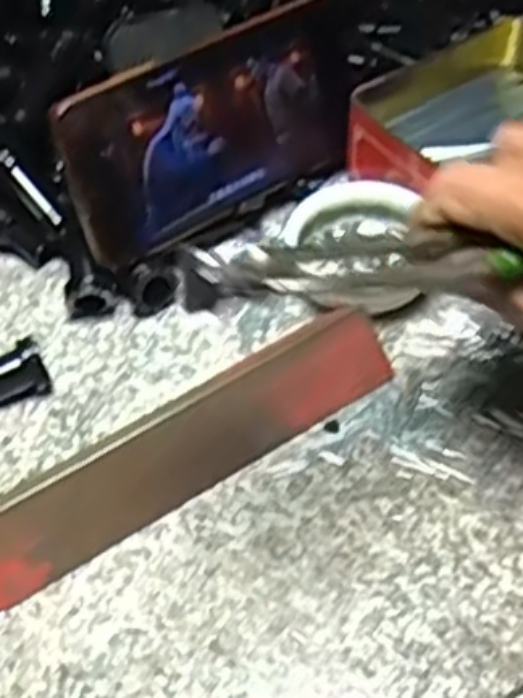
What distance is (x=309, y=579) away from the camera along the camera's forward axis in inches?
15.01

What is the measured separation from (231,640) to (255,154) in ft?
0.825

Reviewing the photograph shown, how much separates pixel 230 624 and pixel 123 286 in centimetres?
18.7

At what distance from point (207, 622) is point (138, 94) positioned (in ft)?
0.781

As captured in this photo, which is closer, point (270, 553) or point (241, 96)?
point (270, 553)

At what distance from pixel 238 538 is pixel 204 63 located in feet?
0.735

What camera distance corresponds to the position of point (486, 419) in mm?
433

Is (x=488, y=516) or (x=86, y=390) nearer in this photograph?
(x=488, y=516)

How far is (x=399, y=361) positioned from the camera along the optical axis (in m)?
0.461

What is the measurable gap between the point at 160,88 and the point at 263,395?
150mm

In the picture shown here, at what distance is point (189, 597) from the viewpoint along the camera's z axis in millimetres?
377

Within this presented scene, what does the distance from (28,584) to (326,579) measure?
118 mm

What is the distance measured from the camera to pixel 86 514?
390 mm

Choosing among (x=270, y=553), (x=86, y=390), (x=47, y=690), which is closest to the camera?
(x=47, y=690)

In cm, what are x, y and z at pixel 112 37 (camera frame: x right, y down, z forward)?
(-6.7, -13.6, 46.2)

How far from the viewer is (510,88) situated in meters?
0.586

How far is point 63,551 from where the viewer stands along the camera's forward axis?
0.386 meters

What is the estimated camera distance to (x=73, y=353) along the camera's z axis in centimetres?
47.2

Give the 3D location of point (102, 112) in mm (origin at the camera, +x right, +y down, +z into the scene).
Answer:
(-71, -103, 454)

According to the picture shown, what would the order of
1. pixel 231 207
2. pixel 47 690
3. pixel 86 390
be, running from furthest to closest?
pixel 231 207, pixel 86 390, pixel 47 690

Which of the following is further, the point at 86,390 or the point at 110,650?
the point at 86,390

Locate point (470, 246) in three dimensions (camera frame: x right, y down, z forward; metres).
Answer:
(0.073, -0.035, 0.360)

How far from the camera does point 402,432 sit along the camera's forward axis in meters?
0.431
